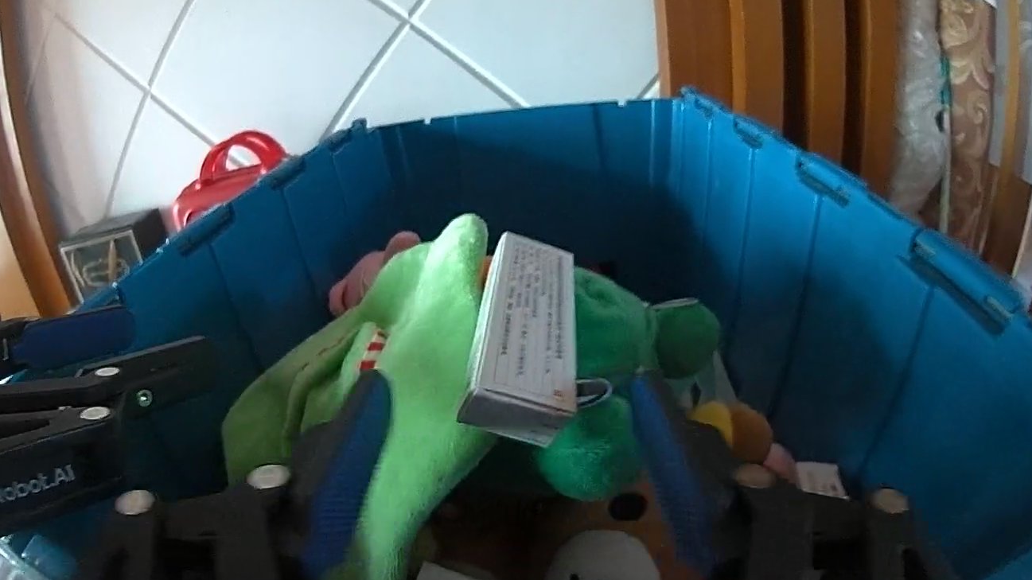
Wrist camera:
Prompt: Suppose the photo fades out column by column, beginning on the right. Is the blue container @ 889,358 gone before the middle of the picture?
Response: Yes

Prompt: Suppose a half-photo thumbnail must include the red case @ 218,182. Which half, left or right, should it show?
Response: Left

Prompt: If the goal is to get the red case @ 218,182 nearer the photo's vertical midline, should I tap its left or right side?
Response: Left

